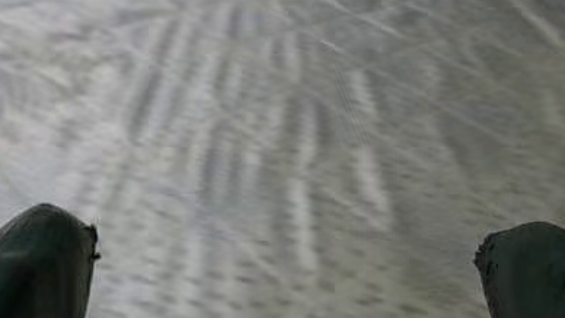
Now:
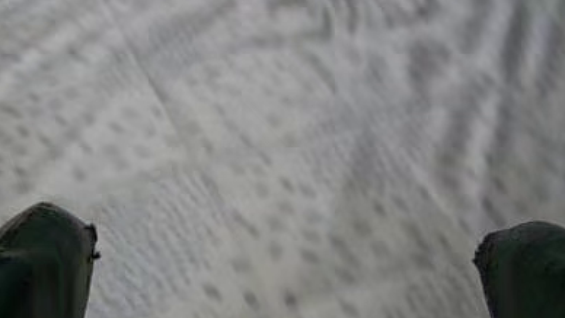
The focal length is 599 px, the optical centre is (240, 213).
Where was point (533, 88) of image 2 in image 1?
[150, 143]
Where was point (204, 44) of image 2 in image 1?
out of view
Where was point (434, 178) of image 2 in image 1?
hidden
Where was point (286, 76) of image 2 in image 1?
out of view
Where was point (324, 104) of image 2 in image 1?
out of view
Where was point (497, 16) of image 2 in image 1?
[135, 86]
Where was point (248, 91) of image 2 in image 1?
out of view
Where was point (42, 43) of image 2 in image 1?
out of view
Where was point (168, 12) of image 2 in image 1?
out of view
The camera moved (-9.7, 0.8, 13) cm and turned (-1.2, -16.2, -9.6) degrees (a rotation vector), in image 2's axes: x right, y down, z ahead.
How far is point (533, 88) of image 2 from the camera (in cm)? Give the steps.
Same point in image 1: (150, 143)
Lens distortion: small
Corrected for the turn = (150, 143) rotated by (1.2, 16.2, 9.6) degrees = (334, 130)
Parallax in x = 334 - 533 = -199 px
Pixels from centre = 334 - 240 = 94 px
Depth = (focal length * move right - pixels from centre * move ahead) / parallax = (599 * (-9.7) - 94 * 13) / (-199) = (-5810.3 - 1222) / (-199) = -7032.3 / (-199) = 35.3 cm
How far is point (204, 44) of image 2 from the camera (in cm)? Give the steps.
Same point in image 1: out of view, so can't triangulate
Depth: about 38.3 cm
